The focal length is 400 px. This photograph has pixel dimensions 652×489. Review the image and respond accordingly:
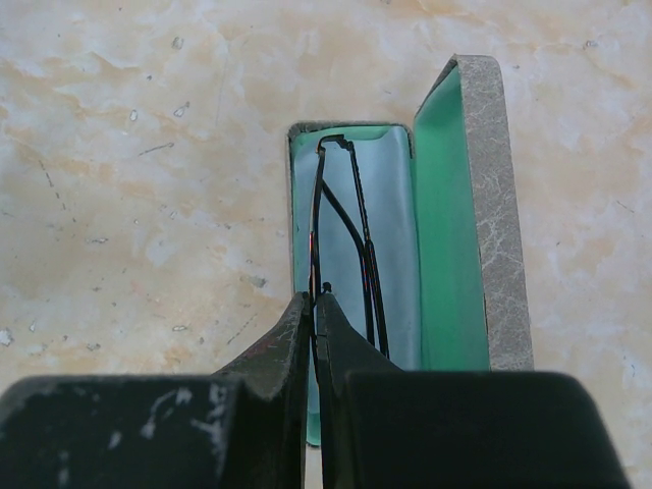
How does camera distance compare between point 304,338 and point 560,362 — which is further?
point 560,362

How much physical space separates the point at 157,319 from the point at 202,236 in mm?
48

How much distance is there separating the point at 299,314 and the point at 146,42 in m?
0.188

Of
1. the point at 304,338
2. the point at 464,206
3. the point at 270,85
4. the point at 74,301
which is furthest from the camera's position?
the point at 270,85

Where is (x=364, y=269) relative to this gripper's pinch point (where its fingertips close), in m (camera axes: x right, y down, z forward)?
(0.022, -0.010, 0.042)

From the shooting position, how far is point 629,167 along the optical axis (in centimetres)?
23.6

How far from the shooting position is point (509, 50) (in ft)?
0.774

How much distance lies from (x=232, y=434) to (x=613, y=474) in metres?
0.029

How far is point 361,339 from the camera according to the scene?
0.097m

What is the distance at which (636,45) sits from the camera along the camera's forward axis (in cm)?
24.5

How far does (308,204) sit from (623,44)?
0.735 feet

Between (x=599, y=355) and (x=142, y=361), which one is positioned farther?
(x=599, y=355)

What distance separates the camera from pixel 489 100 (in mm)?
141

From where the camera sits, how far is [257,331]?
0.678 ft

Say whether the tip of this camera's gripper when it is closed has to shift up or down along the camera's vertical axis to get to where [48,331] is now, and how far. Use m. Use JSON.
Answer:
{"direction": "down", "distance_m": 0.022}

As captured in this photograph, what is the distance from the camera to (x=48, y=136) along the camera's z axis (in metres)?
0.206

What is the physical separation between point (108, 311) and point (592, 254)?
26.7 cm

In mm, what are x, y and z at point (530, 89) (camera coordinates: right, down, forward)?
(121, -94, 235)

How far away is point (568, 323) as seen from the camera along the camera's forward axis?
22.3 centimetres

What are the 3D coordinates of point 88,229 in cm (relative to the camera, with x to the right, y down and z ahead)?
(-12.2, -0.9, 20.4)

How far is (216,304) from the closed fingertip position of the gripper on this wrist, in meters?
0.078

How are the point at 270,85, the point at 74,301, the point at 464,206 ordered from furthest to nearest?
the point at 270,85 → the point at 74,301 → the point at 464,206

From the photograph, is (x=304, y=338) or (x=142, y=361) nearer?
(x=304, y=338)

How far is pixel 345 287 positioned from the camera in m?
0.198

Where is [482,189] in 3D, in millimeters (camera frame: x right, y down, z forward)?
(54, -20, 137)

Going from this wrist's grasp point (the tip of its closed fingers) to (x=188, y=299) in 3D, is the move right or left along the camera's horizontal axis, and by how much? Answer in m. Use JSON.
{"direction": "left", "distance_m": 0.067}

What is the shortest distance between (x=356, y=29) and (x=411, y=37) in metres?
0.033
